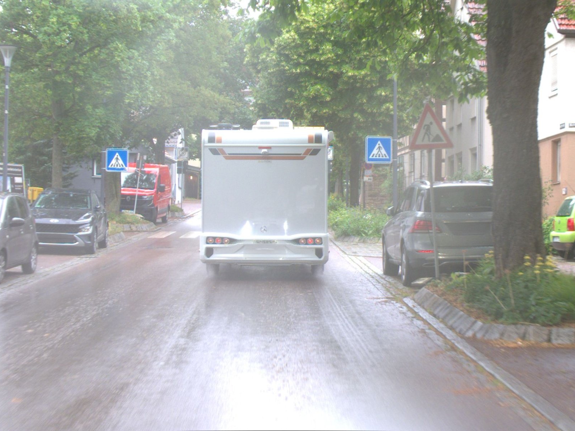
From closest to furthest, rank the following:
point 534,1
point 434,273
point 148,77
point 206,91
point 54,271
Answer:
point 534,1 → point 434,273 → point 54,271 → point 148,77 → point 206,91

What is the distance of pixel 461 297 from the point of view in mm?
15983

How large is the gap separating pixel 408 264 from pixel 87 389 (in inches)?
426

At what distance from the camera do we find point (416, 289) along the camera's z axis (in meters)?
19.8

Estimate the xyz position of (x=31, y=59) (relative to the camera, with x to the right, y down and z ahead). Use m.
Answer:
(-7.45, -4.51, 35.65)

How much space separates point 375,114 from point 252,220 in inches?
1020

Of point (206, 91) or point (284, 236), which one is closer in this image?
point (284, 236)

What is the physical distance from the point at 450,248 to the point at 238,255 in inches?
145

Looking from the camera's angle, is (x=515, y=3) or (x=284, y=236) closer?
(x=515, y=3)

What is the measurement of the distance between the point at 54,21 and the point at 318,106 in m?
16.0

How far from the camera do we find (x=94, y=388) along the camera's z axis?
380 inches

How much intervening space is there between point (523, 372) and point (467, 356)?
1.22 m

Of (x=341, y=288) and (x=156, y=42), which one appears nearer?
(x=341, y=288)

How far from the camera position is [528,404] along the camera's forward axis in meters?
9.18

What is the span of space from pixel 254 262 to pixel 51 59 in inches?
547

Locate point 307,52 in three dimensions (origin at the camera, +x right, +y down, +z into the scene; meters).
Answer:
(0.76, -6.10, 46.30)

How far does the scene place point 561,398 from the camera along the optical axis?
9231 millimetres

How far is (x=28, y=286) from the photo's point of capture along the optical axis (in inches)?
788

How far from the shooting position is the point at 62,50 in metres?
32.0

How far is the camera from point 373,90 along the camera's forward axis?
46.2m

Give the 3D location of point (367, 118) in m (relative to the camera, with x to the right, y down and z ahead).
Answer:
(2.99, -3.61, 46.02)

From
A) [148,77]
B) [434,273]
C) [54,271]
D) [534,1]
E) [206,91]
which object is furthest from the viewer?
[206,91]

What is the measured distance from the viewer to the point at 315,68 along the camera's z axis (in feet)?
151
